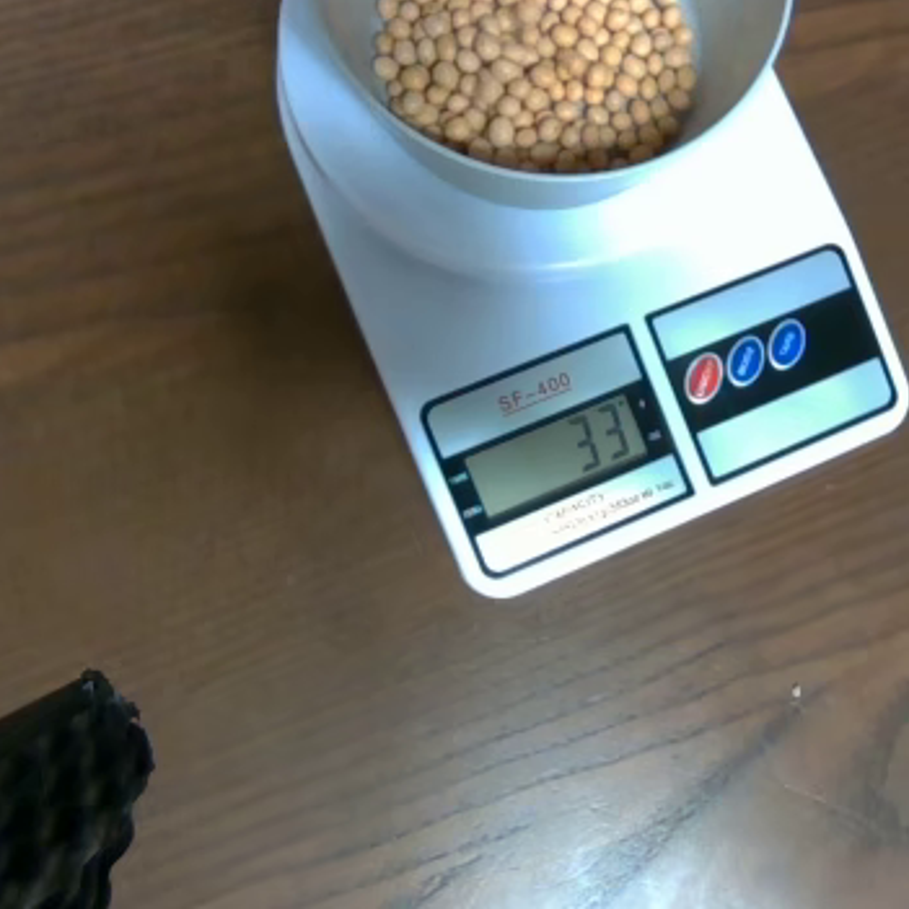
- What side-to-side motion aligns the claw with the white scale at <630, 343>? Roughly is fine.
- right: 3 cm
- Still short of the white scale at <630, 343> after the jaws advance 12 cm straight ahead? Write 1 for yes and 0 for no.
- 1
